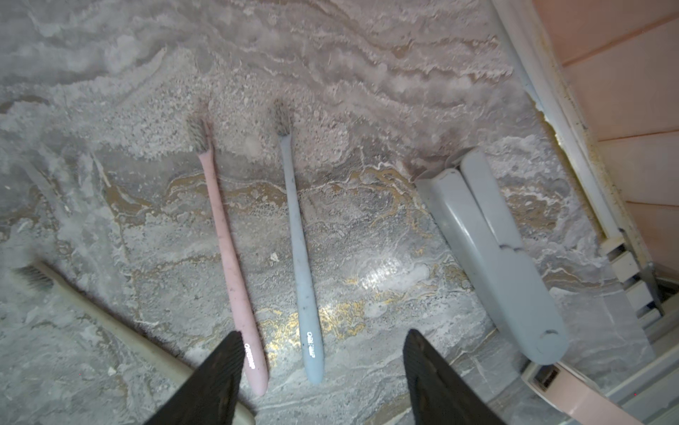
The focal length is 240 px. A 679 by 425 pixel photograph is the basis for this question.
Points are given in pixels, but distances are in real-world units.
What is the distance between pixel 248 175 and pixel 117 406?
191mm

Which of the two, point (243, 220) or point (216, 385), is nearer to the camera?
point (216, 385)

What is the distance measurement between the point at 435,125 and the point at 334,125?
0.070m

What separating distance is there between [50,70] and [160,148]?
0.077 meters

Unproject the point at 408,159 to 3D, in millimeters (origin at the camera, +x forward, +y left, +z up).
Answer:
(165, -58, 33)

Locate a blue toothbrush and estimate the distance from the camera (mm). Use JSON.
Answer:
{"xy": [301, 249], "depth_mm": 164}

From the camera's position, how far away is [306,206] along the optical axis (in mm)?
166

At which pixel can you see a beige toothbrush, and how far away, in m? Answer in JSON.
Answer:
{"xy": [110, 323], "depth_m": 0.163}

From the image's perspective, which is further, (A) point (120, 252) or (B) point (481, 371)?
(B) point (481, 371)

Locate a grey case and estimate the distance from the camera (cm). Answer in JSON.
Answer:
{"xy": [492, 249], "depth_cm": 15.1}

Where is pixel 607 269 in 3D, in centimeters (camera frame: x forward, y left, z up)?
(18.3, -21.7, -4.3)

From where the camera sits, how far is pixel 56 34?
0.475 feet

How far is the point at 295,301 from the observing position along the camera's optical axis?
6.87 inches

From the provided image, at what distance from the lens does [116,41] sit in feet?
0.482

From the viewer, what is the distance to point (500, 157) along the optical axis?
0.169 metres

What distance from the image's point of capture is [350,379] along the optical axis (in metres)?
0.184

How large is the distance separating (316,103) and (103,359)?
8.98 inches

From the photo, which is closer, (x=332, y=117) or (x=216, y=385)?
(x=216, y=385)

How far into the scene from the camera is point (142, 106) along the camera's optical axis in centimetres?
15.2

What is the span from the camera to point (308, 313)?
0.167 m
